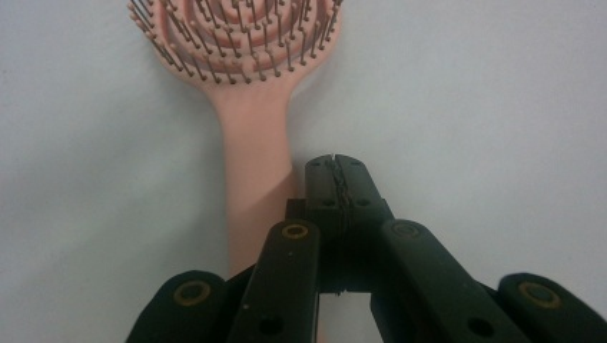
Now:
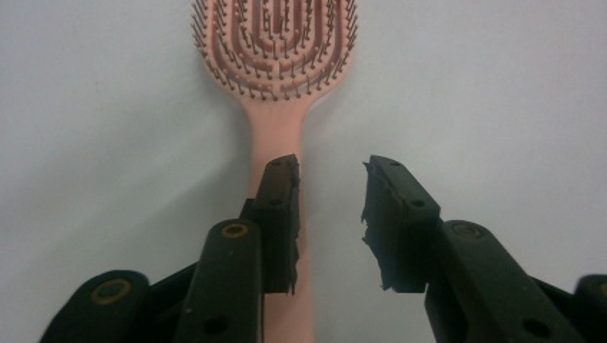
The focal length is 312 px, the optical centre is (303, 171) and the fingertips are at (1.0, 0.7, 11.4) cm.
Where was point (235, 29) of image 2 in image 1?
[189, 2]
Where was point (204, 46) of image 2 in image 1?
[151, 27]
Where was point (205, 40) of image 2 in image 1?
[152, 20]
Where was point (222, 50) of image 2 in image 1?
[174, 29]
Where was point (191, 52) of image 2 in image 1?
[133, 38]
